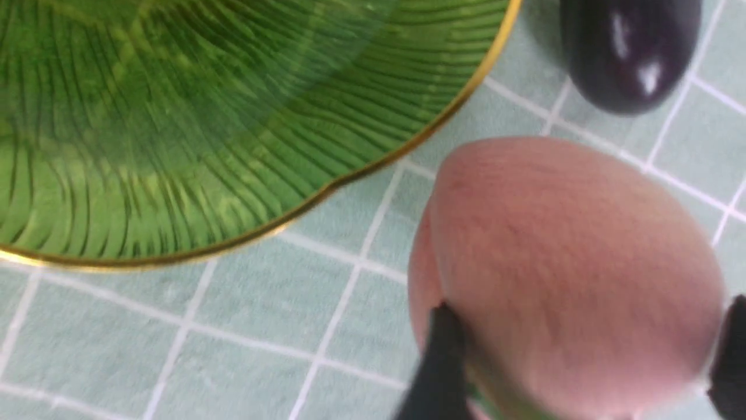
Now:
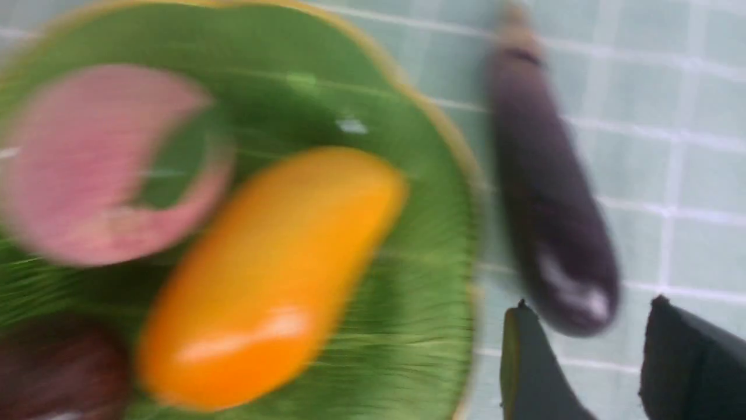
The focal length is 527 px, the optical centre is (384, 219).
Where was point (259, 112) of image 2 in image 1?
out of view
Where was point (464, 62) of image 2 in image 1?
out of view
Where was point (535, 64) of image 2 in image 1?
out of view
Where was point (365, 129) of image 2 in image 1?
out of view
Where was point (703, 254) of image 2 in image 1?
[716, 36]
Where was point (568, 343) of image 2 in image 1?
[548, 87]
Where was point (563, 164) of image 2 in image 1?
out of view
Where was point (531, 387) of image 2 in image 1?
on the gripper
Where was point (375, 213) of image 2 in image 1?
out of view
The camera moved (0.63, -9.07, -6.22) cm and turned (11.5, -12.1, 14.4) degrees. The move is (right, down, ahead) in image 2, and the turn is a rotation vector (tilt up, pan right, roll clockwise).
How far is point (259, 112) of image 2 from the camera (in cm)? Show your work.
Match in image 1: out of view, so can't triangulate
Estimated depth ≈ 25.6 cm
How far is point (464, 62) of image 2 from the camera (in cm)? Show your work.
Match in image 1: out of view, so can't triangulate
Estimated depth ≈ 27.6 cm
